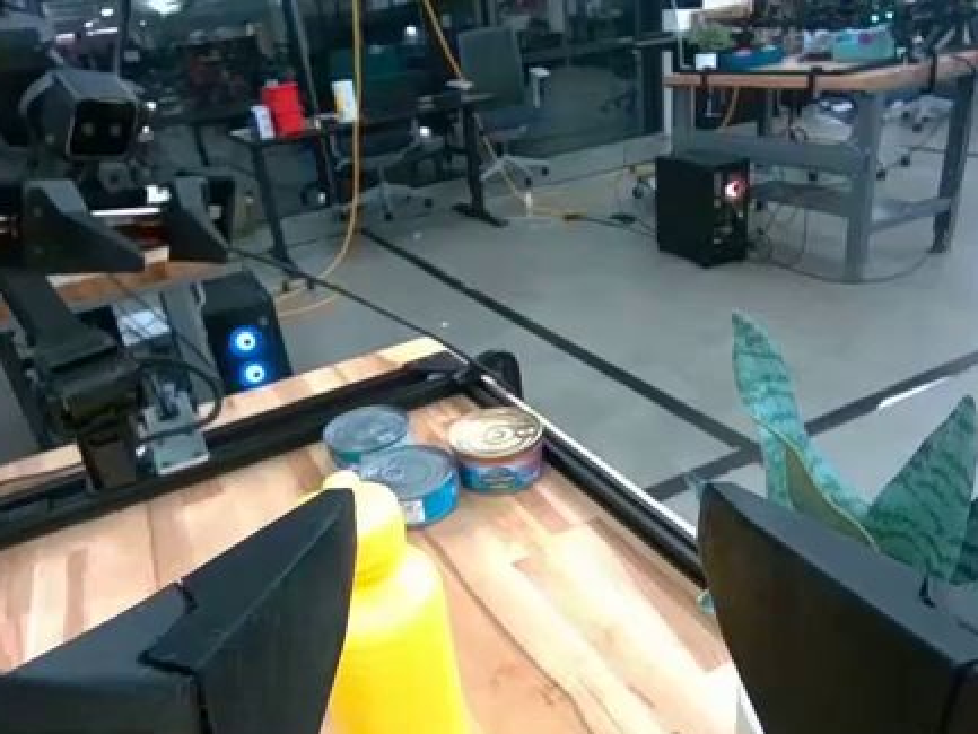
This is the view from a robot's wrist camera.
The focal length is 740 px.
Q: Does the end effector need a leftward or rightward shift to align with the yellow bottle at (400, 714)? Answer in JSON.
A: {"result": "left"}
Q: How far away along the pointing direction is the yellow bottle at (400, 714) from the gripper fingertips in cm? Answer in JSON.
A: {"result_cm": 19.0}
